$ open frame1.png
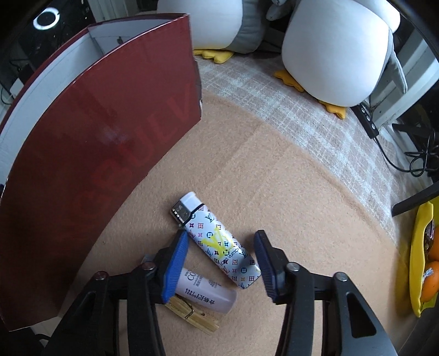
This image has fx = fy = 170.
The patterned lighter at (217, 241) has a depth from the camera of 0.111m.
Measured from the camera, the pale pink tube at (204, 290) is 0.097m away.
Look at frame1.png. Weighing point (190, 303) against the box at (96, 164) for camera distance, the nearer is the box at (96, 164).
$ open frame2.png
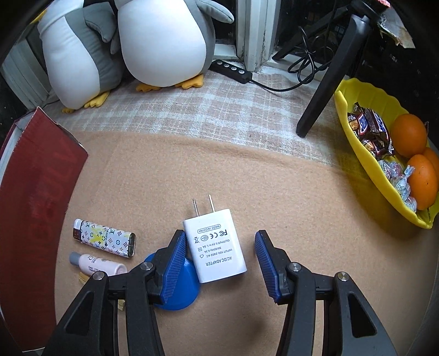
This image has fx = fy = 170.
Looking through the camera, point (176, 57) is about 0.144m away.
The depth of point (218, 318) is 0.108m.
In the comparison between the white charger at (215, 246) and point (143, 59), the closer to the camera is the white charger at (215, 246).
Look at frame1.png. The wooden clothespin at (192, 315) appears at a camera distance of 0.097m.
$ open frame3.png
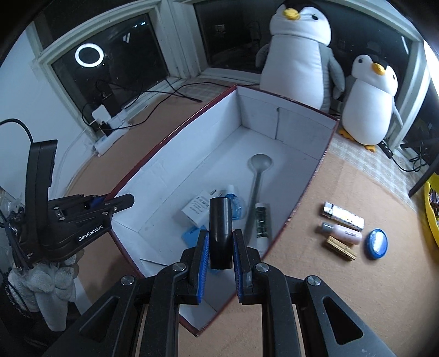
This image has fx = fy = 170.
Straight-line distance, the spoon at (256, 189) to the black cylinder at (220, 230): 0.163m.
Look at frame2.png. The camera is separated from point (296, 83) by 0.189m.
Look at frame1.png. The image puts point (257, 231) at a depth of 0.112m.
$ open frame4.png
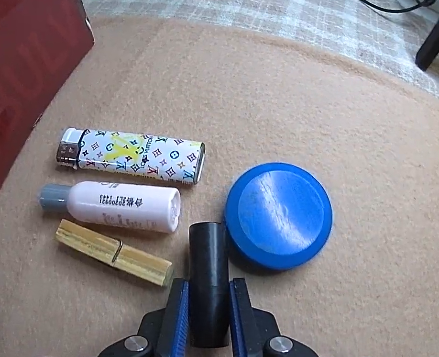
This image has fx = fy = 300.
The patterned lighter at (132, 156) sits 0.141m from the camera.
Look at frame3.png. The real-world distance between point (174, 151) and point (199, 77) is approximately 0.461m.
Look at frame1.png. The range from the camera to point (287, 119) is 0.154m.
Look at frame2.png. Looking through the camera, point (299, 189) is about 0.142m away.
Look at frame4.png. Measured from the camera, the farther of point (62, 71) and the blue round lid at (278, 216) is point (62, 71).
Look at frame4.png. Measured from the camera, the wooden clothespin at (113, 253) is 0.120m away.
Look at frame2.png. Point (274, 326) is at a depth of 0.103m.
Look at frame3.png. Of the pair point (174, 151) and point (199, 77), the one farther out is point (199, 77).
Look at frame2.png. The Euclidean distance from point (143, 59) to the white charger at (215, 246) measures 0.212m.
